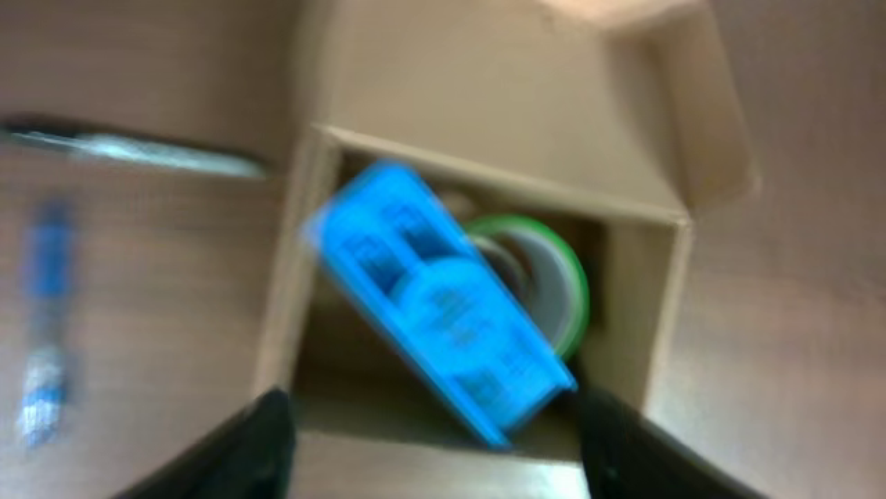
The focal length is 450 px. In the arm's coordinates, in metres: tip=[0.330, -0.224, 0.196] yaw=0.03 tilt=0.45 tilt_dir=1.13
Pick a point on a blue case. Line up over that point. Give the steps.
Blue case: pixel (404, 262)
Going straight down, the gripper lands at: (388, 311)
Error right in the picture ≈ 0.007 m
Error up in the picture ≈ 0.022 m
Picture right, in the arm's axes = (cos(yaw), sin(yaw)) = (cos(0.03), sin(0.03)) = (1.000, 0.030)
Picture up, in the arm's axes = (-sin(yaw), cos(yaw)) = (-0.030, 1.000)
Move = error right × picture right + error up × picture up = 0.007 × (1.000, 0.030) + 0.022 × (-0.030, 1.000) = (0.006, 0.022) m
New position = tip + move = (0.330, -0.224) + (0.006, 0.022) = (0.336, -0.202) m
Length of the move = √(0.006² + 0.022²) = 0.023 m
Lined up before moving (within 0.02 m)? 0.023 ≥ 0.02, so no
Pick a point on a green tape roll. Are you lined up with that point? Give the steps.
Green tape roll: pixel (558, 304)
Going straight down, the gripper lands at: (388, 311)
Error right in the picture ≈ 0.100 m
Error up in the picture ≈ -0.005 m
Picture right, in the arm's axes = (cos(yaw), sin(yaw)) = (cos(0.03), sin(0.03)) = (1.000, 0.030)
Picture up, in the arm's axes = (-sin(yaw), cos(yaw)) = (-0.030, 1.000)
Move = error right × picture right + error up × picture up = 0.100 × (1.000, 0.030) + (-0.005) × (-0.030, 1.000) = (0.100, -0.002) m
New position = tip + move = (0.330, -0.224) + (0.100, -0.002) = (0.430, -0.226) m
Length of the move = √(0.100² + (-0.002)²) = 0.100 m
Lined up (within 0.02 m)? 0.100 ≥ 0.02, so no
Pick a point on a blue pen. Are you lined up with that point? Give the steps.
Blue pen: pixel (50, 234)
Going straight down, the gripper lands at: (388, 311)
Error right in the picture ≈ -0.186 m
Error up in the picture ≈ 0.032 m
Picture right, in the arm's axes = (cos(yaw), sin(yaw)) = (cos(0.03), sin(0.03)) = (1.000, 0.030)
Picture up, in the arm's axes = (-sin(yaw), cos(yaw)) = (-0.030, 1.000)
Move = error right × picture right + error up × picture up = -0.186 × (1.000, 0.030) + 0.032 × (-0.030, 1.000) = (-0.187, 0.026) m
New position = tip + move = (0.330, -0.224) + (-0.187, 0.026) = (0.143, -0.198) m
Length of the move = √((-0.187)² + 0.026²) = 0.189 m
Lined up (within 0.02 m)? 0.189 ≥ 0.02, so no
